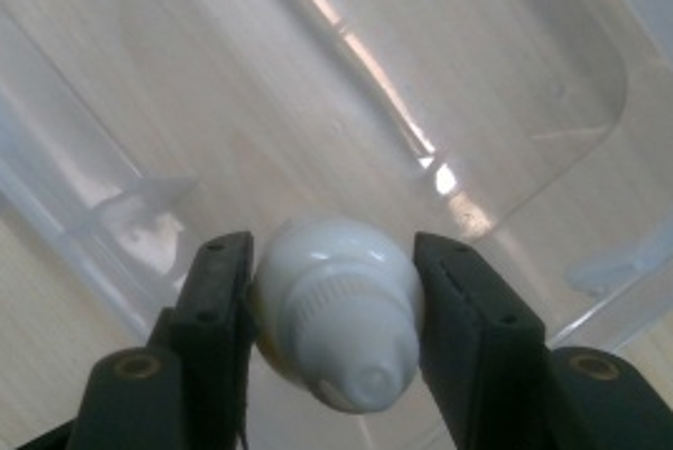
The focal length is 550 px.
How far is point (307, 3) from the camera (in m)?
0.209
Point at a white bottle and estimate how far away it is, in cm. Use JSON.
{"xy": [335, 285], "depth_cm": 8.1}
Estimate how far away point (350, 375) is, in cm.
7.2
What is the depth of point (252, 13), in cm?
21.0
